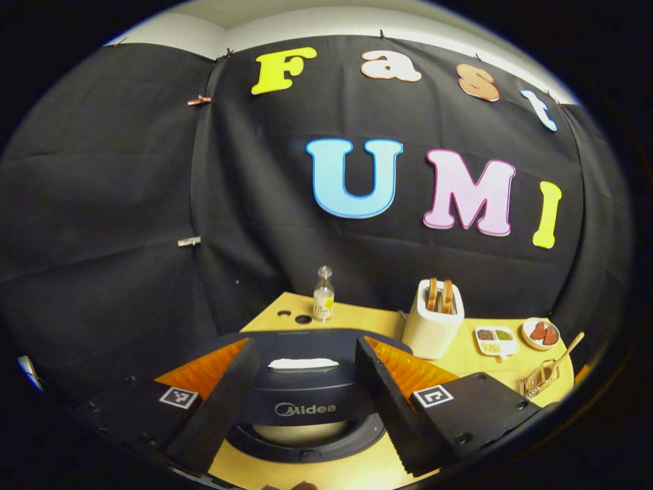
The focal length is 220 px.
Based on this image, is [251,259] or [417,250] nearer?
[417,250]

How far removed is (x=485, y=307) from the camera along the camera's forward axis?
640 millimetres

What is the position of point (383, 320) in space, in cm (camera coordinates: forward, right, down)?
(64.8, 18.8, 27.6)

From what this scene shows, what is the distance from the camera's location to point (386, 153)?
2.099 feet

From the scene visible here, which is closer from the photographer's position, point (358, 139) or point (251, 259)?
point (358, 139)

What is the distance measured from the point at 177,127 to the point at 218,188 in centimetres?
39.0

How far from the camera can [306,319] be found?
0.653 m

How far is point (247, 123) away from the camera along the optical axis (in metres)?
0.735

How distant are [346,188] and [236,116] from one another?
0.612 m

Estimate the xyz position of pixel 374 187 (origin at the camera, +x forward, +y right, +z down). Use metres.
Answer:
(0.680, 0.160, -0.213)

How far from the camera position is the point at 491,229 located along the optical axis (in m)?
0.583

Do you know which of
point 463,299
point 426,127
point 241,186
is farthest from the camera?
point 241,186

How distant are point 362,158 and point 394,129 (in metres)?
0.168

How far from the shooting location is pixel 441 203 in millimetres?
620

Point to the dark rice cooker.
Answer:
[306, 445]

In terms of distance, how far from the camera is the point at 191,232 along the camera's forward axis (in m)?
0.784

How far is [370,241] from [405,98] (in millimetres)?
602

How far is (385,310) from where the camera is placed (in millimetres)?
756
